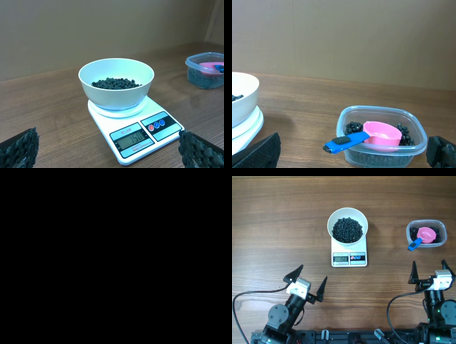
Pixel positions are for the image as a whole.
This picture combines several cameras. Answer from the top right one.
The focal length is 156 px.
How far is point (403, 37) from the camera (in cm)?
56.7
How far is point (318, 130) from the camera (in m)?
0.37
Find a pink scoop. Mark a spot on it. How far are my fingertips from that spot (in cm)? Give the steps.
Where the fingertips would meet: pixel (355, 143), depth ≈ 9.5 cm
Pink scoop: pixel (383, 133), depth ≈ 32.3 cm
Forward = object depth − fingertip depth = 32.3 − 9.5 = 22.8 cm
Right of the fingertips ≈ 5.6 cm
Down from the fingertips ≈ 6.3 cm
Straight-line distance = √(forward² + right² + down²) = √(22.8² + 5.6² + 6.3²) = 24.3 cm
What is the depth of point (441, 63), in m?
0.61
